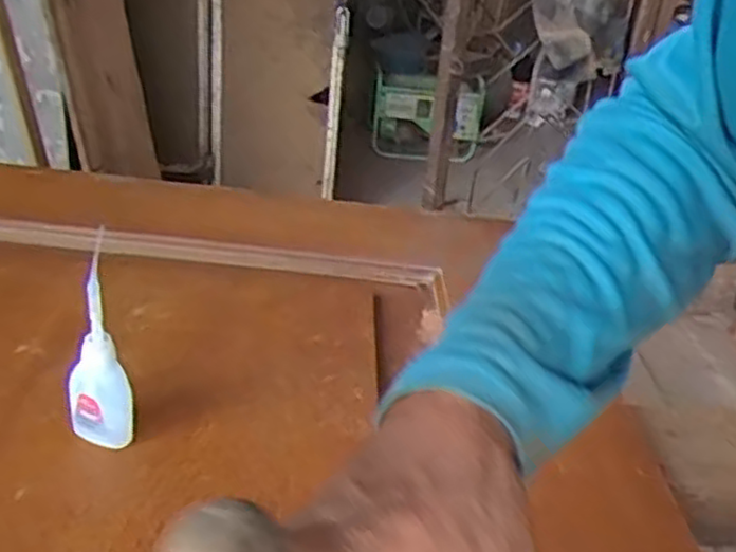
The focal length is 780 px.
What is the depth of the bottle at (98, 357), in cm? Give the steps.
Edges: (101, 226), (100, 446)
Real size ≈ 11.4 cm
Size in the image = √((101 - 100)² + (446 - 226)²) = 220 px
Distance = focal length · real size / size in the image = 780 · 11.4 / 220 = 40.4 cm
